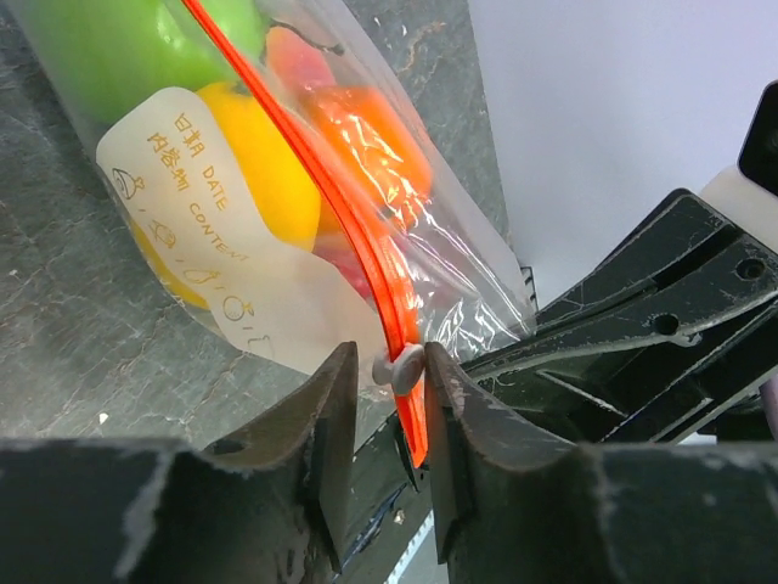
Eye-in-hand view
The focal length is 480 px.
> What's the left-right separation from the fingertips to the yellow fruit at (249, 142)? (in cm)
left by 4.4
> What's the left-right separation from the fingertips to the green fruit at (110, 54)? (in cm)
left by 9.4
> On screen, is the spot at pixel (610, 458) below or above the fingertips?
below
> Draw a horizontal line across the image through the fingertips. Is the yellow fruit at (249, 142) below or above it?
above
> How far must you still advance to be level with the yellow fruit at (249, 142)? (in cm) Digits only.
5.2
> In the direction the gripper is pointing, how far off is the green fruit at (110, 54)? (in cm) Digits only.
8.4
